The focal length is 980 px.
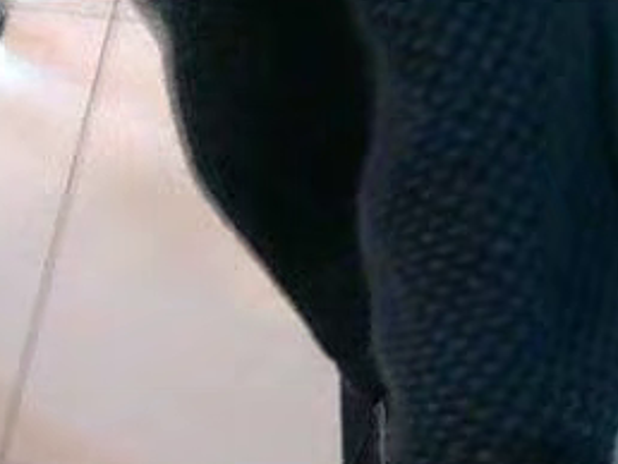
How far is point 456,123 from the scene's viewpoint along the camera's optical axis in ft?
0.212

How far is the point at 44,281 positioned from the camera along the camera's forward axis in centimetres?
109.9

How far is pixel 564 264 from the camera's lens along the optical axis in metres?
0.063

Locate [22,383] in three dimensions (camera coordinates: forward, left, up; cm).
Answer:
(107.2, 30.7, -16.5)

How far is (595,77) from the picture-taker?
0.066 m

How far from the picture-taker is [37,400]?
1061mm

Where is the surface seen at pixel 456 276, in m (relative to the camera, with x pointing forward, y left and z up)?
(0.064, -0.010, -0.003)

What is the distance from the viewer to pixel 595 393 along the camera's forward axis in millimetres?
62

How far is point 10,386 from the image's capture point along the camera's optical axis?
1077mm

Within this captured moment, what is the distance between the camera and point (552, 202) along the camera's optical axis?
0.209ft

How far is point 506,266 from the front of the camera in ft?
0.208
